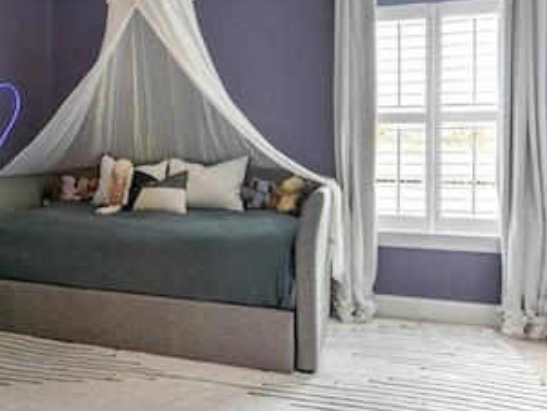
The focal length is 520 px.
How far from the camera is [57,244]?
287 centimetres

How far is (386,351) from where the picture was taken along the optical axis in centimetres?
314

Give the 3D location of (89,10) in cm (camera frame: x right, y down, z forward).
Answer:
(-152, -162, 393)

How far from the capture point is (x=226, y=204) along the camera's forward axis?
135 inches

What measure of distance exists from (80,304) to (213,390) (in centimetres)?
92

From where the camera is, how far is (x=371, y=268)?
11.8ft

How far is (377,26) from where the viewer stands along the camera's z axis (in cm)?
354

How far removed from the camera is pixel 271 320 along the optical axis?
272 centimetres

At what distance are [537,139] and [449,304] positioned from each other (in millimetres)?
1173

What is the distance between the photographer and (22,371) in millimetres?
2561

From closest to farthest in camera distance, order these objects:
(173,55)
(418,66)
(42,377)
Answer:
(42,377) < (173,55) < (418,66)

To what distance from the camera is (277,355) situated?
2743 millimetres

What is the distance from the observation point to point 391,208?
3.74 metres

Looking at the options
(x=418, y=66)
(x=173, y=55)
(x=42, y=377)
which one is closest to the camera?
(x=42, y=377)

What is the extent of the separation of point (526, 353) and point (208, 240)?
6.17ft

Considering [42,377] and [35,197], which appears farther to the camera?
[35,197]

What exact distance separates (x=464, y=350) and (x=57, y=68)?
3.54 metres

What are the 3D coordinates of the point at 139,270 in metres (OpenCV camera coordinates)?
(-0.75, 0.35, 2.81)

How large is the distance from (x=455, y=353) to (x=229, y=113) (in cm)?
184

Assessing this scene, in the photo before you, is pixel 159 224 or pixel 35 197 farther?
pixel 35 197

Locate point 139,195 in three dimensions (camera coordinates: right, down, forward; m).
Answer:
(-0.92, -0.07, 3.38)

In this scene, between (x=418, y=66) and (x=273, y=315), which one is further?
(x=418, y=66)

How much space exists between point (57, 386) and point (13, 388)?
0.67 ft
